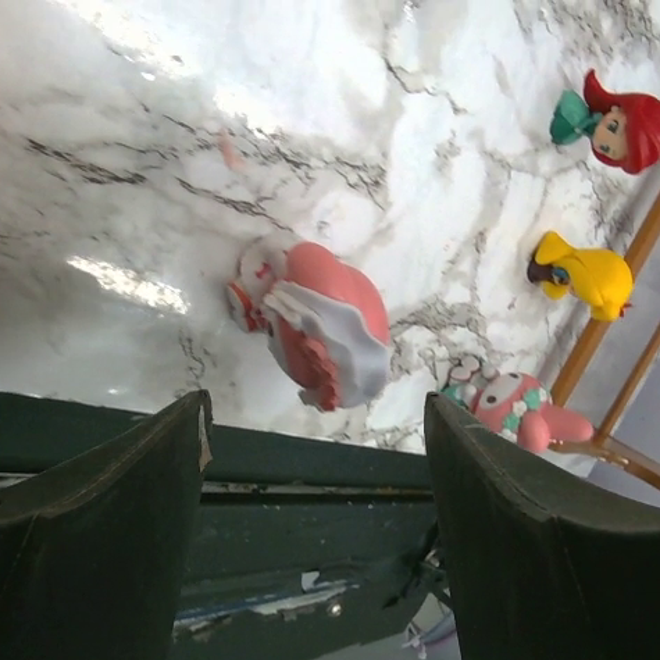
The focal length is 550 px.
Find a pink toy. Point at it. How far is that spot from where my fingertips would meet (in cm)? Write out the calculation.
Where the fingertips would meet: at (315, 408), depth ≈ 14.9 cm
Pink toy: at (512, 403), depth ≈ 28.9 cm
Ahead = object depth - fingertip depth = 28.9 - 14.9 = 14.0 cm
Right of the fingertips ≈ 9.8 cm
Down from the fingertips ≈ 1.5 cm
Straight-line distance = √(ahead² + right² + down²) = √(14.0² + 9.8² + 1.5²) = 17.2 cm
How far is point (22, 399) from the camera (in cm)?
15.9
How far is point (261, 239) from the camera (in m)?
0.189
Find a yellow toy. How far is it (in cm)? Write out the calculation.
Pixel: (592, 274)
Edge pixels: (535, 253), (628, 296)
Span in the image = √((628 - 535)² + (296 - 253)²) = 102 px
True span ≈ 5.6 cm
Distance = focal length × true span / span in the image = 550 × 5.6 / 102 = 30.2 cm
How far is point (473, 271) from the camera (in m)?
0.288
